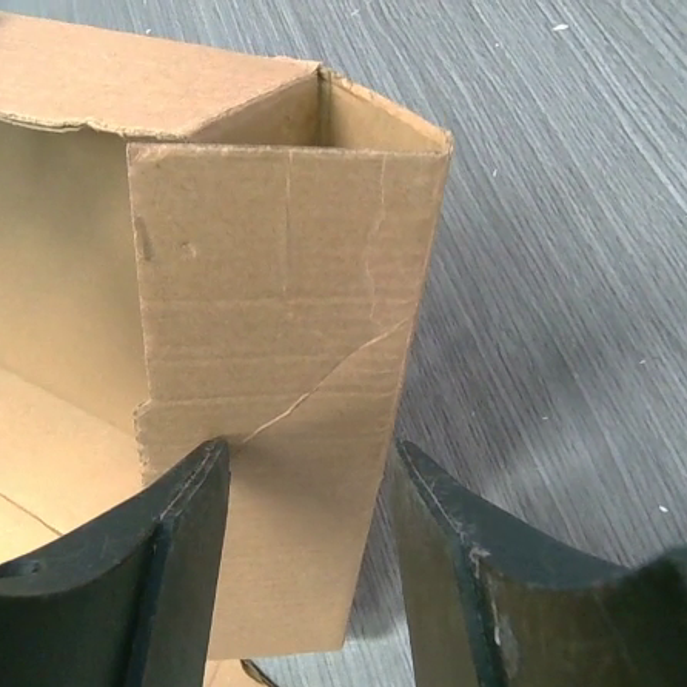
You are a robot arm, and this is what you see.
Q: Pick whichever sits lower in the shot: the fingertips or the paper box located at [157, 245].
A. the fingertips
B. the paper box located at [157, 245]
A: A.
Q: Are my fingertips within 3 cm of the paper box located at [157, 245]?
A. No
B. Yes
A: A.
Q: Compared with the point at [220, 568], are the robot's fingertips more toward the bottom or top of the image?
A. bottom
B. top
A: B.
